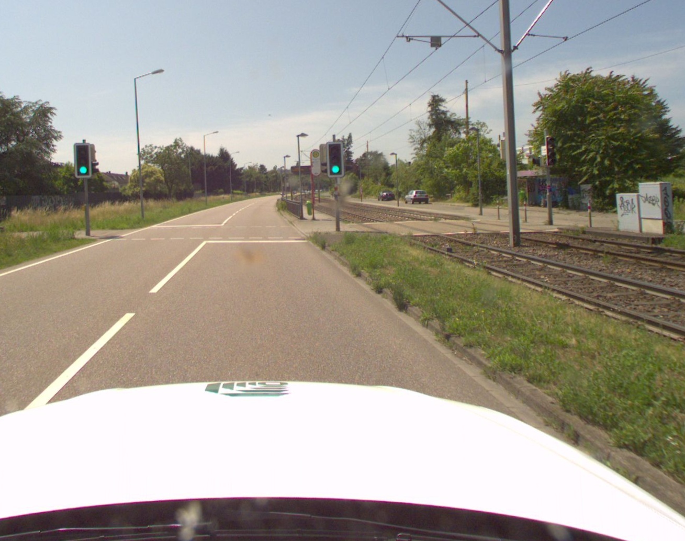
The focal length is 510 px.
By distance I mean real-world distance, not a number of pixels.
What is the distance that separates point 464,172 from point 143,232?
33.8 m

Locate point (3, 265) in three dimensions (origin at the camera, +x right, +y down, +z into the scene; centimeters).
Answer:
(-774, -2, 1045)

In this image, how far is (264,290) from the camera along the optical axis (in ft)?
26.3

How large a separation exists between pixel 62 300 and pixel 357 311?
422 centimetres

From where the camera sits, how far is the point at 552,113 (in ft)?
104

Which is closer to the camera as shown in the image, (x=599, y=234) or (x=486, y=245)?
(x=486, y=245)

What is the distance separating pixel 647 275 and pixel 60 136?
42.7 meters

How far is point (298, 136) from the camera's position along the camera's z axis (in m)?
26.5

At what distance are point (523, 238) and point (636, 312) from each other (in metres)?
9.85

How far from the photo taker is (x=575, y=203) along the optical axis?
33368 mm

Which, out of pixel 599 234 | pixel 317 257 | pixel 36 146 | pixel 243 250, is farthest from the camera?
pixel 36 146

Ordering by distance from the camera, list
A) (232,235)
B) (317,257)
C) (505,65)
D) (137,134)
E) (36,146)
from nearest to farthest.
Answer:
(317,257), (505,65), (232,235), (137,134), (36,146)

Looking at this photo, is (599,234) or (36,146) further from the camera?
(36,146)

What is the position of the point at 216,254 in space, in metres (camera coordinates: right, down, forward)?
(-3.22, -0.38, 12.53)

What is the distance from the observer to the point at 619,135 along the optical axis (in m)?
29.6

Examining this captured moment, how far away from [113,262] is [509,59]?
12.0 metres

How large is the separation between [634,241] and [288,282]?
1098cm

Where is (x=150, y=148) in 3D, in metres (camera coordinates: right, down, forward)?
(-29.47, -18.05, 71.86)

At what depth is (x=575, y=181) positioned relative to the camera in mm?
33042

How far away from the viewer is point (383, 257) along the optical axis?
405 inches

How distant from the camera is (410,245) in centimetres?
1311

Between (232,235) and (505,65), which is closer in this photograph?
(505,65)

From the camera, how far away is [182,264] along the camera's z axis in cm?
1063
